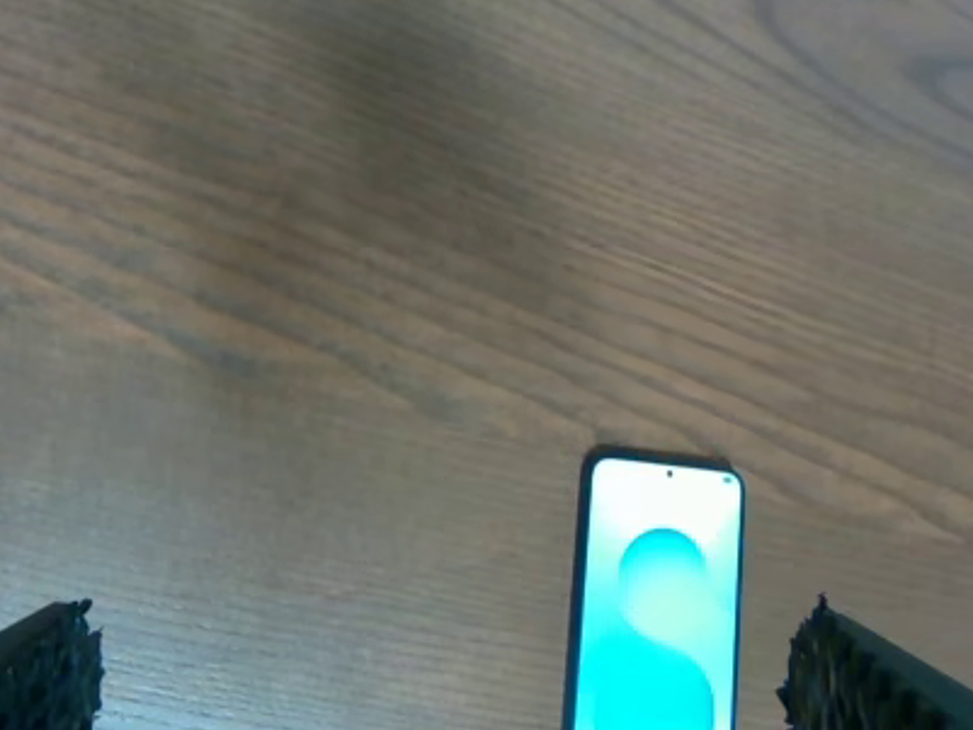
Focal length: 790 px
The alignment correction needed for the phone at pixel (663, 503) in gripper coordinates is 4 inches right and 5 inches down.
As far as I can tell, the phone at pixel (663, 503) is 13 inches from the camera.
